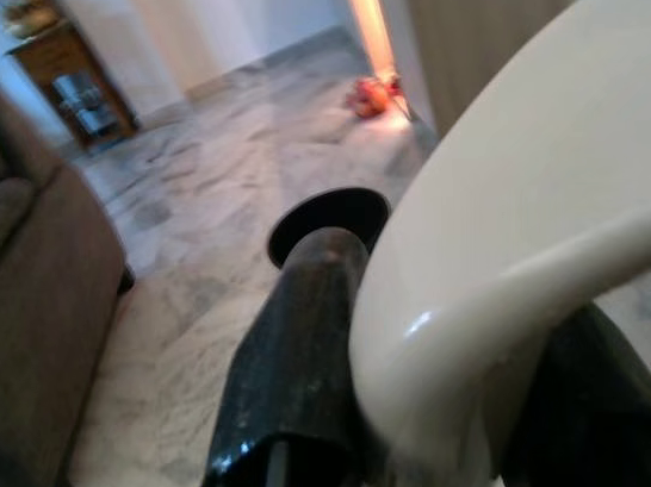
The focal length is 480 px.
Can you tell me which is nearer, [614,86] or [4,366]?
[614,86]

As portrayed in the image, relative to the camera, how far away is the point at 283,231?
3.616 ft

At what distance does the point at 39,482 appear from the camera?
972mm

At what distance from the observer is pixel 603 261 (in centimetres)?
5.6

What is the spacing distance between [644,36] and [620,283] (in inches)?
1.24

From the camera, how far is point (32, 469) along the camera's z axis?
0.956 metres

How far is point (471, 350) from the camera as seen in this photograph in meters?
0.063

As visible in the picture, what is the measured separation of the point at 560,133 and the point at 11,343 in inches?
45.11

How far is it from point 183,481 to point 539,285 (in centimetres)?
109.3

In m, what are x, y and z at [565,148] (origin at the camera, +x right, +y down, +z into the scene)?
(0.031, -0.012, 0.062)

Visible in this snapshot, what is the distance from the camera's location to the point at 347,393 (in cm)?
6.5

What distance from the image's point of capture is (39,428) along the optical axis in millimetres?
988

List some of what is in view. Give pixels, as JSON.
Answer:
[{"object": "cream grip", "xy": [537, 241]}]

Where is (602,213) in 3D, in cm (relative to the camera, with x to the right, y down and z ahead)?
(3.2, -0.4, 5.5)

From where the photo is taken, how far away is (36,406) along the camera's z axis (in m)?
0.994
